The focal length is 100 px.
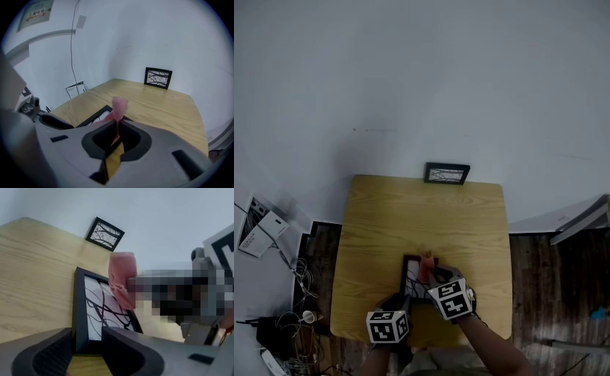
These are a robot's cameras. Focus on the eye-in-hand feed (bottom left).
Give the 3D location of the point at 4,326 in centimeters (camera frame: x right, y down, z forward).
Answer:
(-10.0, 4.6, 5.5)

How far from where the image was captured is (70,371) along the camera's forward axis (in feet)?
0.242

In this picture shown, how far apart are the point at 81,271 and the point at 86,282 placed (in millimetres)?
26

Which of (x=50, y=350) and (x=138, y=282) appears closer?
(x=50, y=350)

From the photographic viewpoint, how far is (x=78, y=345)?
3.94 inches

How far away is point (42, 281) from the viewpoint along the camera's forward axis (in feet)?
0.409

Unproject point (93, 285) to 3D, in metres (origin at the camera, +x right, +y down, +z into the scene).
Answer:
(-0.043, 0.006, 0.186)

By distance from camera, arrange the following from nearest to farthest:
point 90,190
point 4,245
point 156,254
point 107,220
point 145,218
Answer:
point 4,245, point 90,190, point 107,220, point 145,218, point 156,254

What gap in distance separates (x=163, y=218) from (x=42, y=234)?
1.838ft

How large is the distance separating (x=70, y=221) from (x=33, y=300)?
0.383 metres

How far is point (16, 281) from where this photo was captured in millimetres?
93

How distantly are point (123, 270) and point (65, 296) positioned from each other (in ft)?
0.351

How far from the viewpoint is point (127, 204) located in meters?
0.392

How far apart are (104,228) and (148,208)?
236mm

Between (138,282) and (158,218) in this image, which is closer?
(138,282)

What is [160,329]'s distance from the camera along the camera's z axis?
22.8 centimetres

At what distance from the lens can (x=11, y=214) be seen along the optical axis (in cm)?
22.1

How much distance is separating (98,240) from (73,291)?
0.353m

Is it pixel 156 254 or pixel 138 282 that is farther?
pixel 156 254

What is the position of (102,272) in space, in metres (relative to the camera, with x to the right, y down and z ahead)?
(-0.037, -0.024, 0.264)

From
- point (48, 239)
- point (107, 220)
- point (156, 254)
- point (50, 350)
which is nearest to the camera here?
point (50, 350)

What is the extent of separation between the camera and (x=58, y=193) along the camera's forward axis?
10.48 inches

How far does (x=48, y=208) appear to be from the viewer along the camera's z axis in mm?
281
